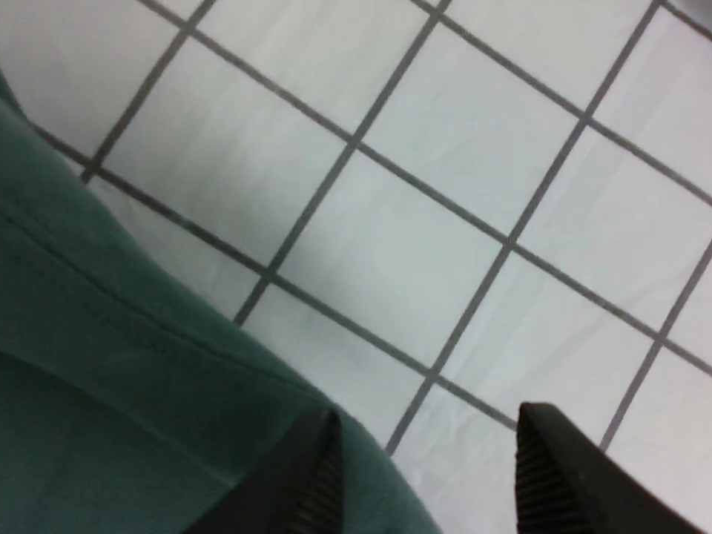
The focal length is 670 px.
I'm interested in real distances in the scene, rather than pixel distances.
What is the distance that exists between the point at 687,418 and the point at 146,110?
15.6 centimetres

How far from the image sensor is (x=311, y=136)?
16.8 cm

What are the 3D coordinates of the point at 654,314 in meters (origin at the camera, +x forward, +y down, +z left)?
(0.171, 0.012, -0.078)

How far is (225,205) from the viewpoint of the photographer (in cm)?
16.5

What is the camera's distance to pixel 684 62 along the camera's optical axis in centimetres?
17.9

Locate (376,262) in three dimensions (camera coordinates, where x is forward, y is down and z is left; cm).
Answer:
(16.6, -0.1, -0.5)

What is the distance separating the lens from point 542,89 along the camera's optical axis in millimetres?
175

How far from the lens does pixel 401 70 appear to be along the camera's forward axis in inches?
6.76

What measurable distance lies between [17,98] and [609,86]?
0.481ft

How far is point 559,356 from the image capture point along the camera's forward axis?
168mm

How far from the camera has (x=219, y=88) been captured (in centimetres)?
16.7

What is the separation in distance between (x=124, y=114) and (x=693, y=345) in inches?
6.05

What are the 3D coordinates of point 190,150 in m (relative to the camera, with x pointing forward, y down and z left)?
(0.165, -0.028, 0.039)

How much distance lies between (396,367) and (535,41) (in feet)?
0.305

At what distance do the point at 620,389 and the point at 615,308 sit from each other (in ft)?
0.069

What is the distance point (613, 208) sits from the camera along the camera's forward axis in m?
0.173

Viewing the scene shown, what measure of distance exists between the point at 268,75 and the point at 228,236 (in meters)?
0.041

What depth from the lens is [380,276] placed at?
0.166 metres
